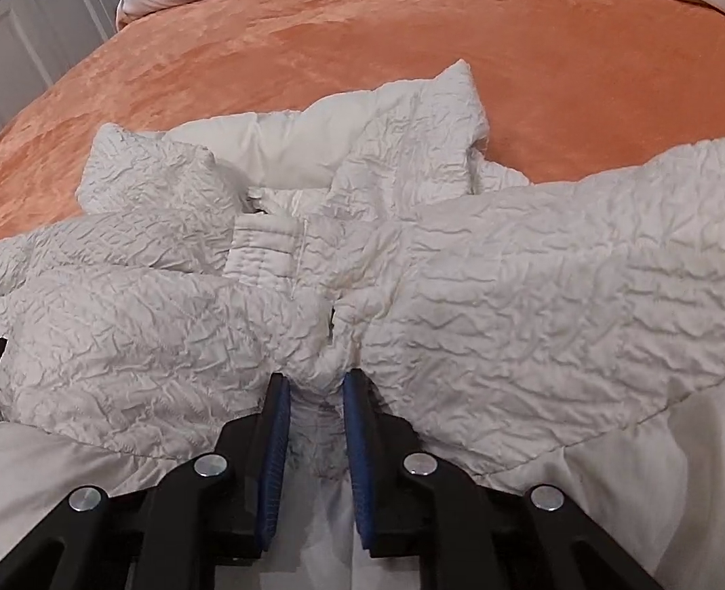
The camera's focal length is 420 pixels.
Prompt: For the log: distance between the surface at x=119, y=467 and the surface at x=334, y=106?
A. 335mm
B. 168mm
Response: B

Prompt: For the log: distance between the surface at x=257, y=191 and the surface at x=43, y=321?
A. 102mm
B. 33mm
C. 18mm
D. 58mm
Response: A

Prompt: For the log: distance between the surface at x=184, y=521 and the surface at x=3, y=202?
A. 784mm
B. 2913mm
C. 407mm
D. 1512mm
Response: C

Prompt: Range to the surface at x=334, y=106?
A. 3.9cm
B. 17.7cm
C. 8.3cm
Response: B

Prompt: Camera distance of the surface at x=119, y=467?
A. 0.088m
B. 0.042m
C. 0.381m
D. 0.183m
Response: A

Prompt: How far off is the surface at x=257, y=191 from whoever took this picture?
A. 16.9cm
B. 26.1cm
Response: A

